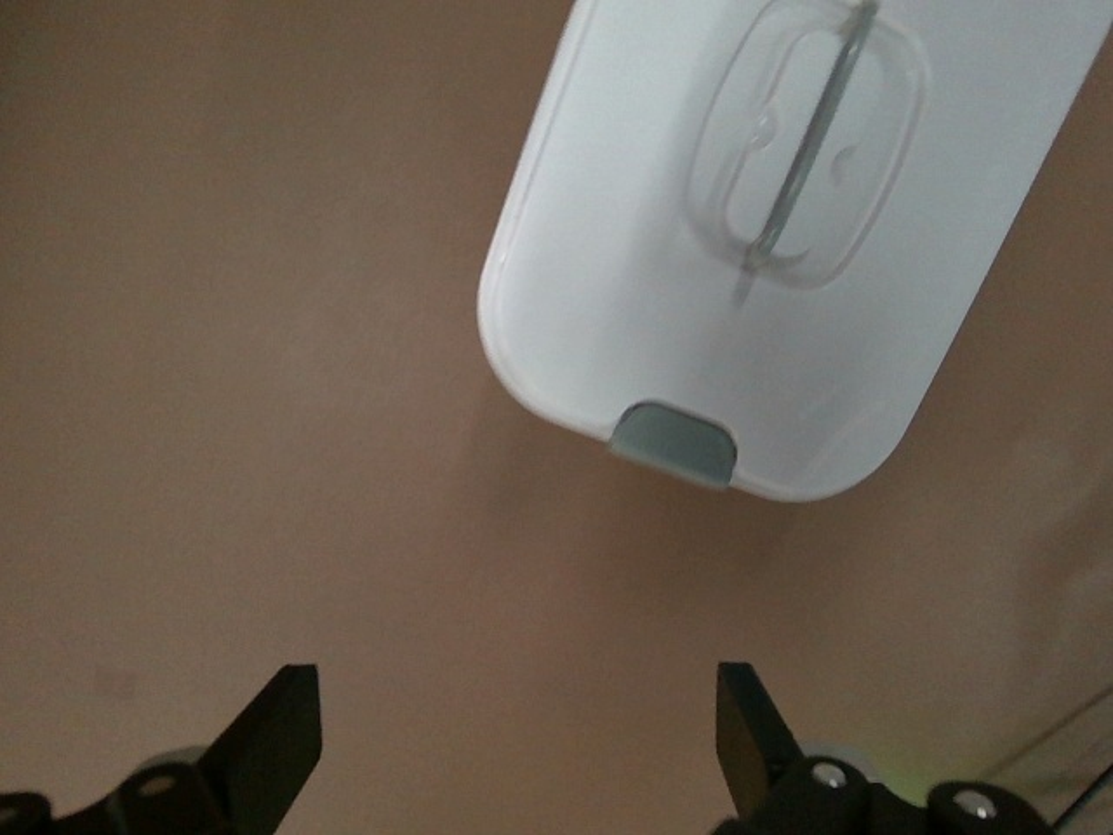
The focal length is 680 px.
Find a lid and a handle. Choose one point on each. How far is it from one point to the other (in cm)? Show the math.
Lid: at (611, 263), depth ≈ 32.0 cm
Handle: at (802, 150), depth ≈ 31.7 cm
Difference across the image ≈ 10.5 cm
Depth difference = 32.0 - 31.7 = 0.3 cm
Distance = sqrt(difference across the image^2 + depth difference^2) = sqrt(10.5^2 + 0.3^2) = 10.5 cm
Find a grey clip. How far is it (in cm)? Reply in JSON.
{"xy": [673, 442], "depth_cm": 34.3}
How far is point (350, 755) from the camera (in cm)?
53.6
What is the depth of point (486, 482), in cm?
49.3
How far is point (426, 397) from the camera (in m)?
0.474
